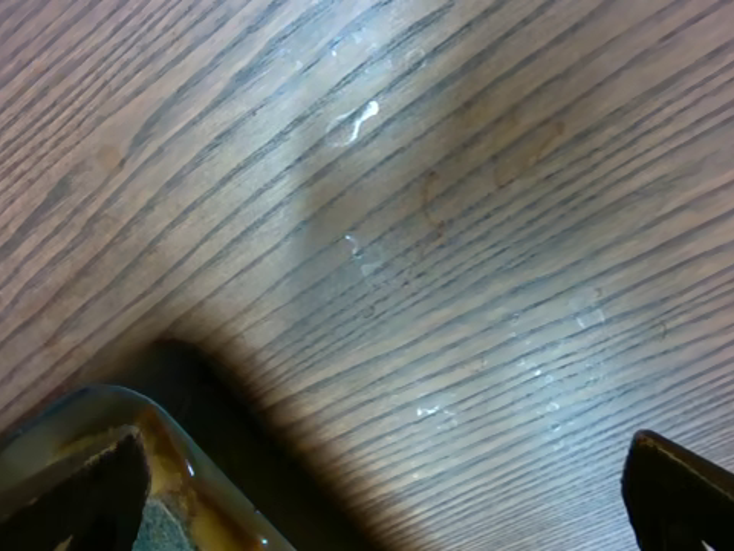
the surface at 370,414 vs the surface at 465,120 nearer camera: The surface at 465,120
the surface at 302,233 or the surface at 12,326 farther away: The surface at 12,326
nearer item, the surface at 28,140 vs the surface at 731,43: The surface at 731,43
